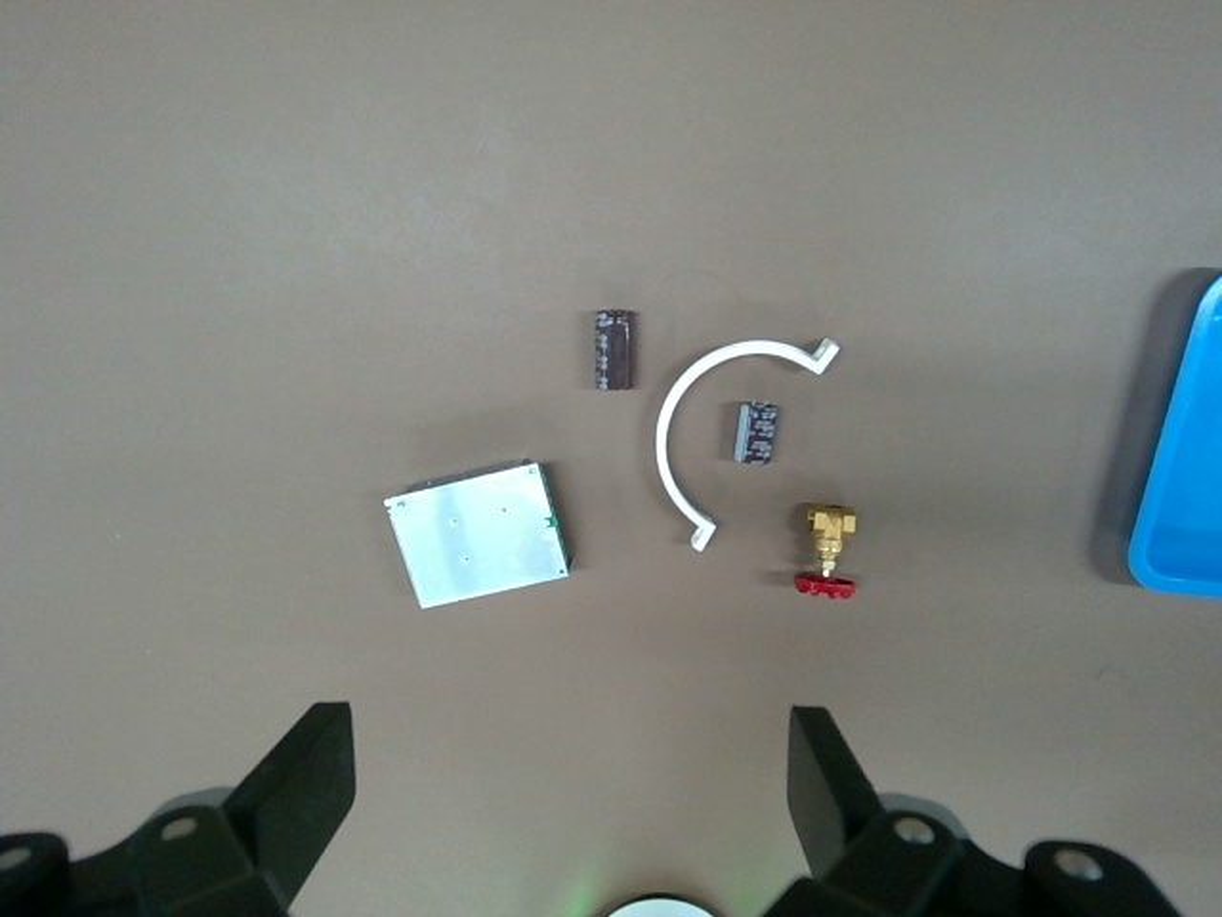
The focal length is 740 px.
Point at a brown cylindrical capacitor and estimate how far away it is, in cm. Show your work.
Position in the image: (615, 350)
Opposite edges: (614, 310), (614, 388)
Size in pixels = 388 - 310 = 78 px
Real size ≈ 6.0 cm
Distance from the camera = focal length * real size / size in pixels = 740 * 6.0 / 78 = 56.9 cm
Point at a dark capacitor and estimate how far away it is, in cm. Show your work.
Position in the image: (758, 430)
Opposite edges: (752, 462), (759, 404)
Size in pixels = sqrt((759 - 752)^2 + (462 - 404)^2) = 58 px
Real size ≈ 4.7 cm
Distance from the camera = focal length * real size / size in pixels = 740 * 4.7 / 58 = 60.0 cm
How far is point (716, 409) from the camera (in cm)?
61.2
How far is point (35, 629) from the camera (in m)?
0.674
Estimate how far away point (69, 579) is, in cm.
66.1
